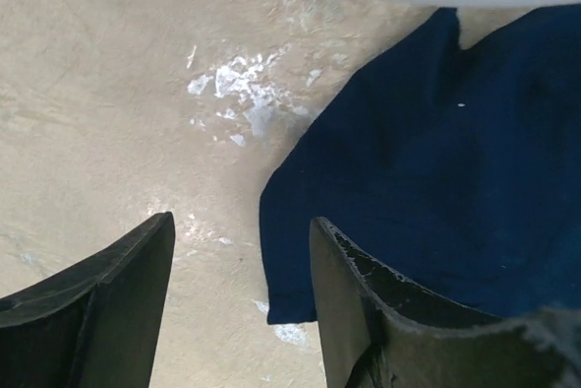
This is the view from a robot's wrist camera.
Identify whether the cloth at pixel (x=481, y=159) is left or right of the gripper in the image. Right.
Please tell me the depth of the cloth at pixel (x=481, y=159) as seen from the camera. 18.2 centimeters.
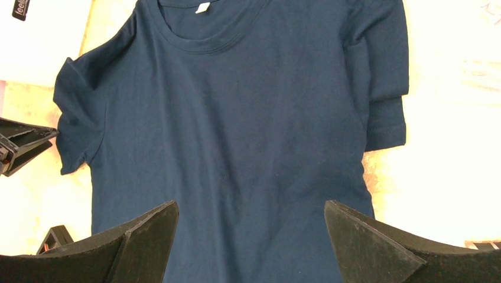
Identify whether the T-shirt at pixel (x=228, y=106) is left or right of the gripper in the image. Left.
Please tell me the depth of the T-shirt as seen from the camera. 31.8 centimeters.
